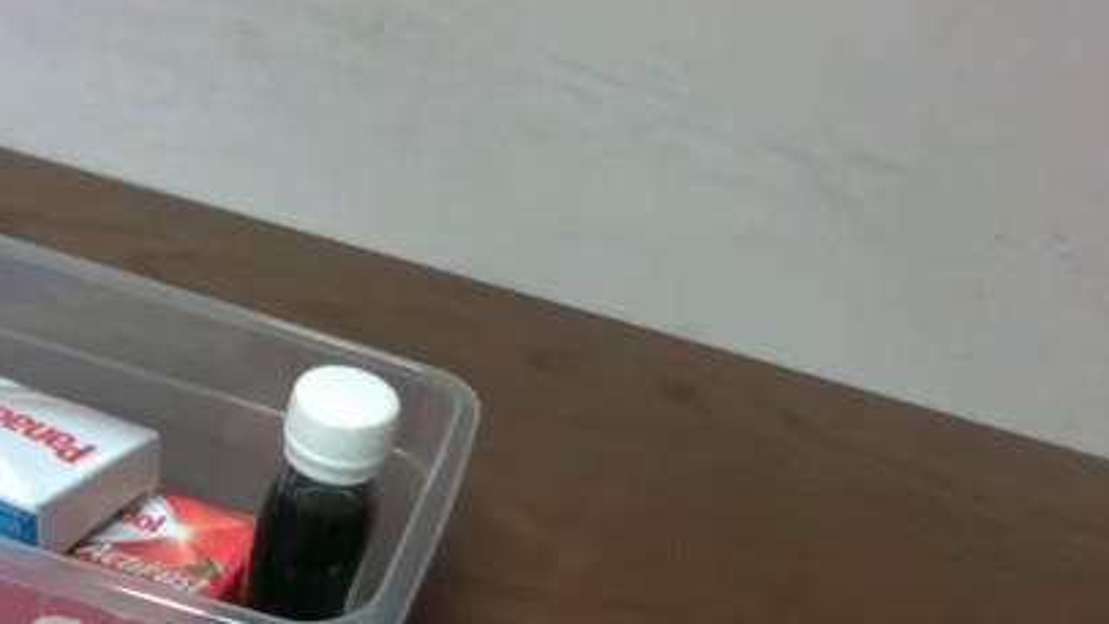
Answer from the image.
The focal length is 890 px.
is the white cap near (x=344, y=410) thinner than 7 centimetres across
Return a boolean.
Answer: true
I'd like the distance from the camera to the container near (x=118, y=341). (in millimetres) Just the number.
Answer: 300
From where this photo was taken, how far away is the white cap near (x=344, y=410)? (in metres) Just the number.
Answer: 0.235
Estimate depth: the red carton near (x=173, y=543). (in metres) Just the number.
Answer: 0.279
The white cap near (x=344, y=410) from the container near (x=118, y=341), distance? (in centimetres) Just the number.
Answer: 11.5
